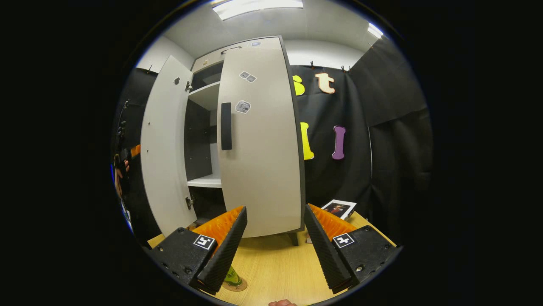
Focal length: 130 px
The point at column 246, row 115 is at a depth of 32.2cm.
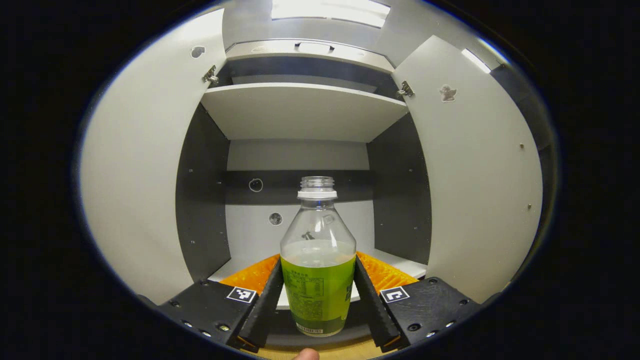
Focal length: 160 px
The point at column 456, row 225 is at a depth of 21.0cm.
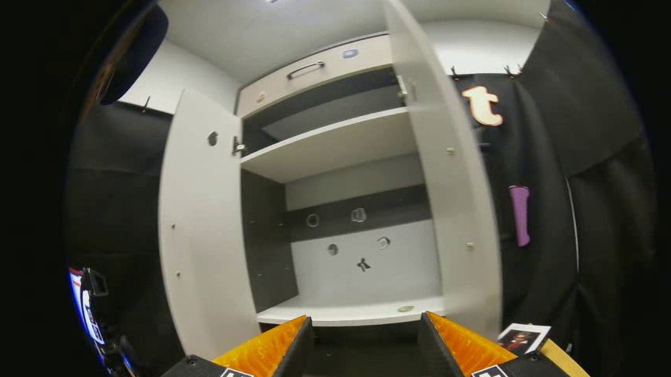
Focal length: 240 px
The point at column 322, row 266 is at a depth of 80.3cm.
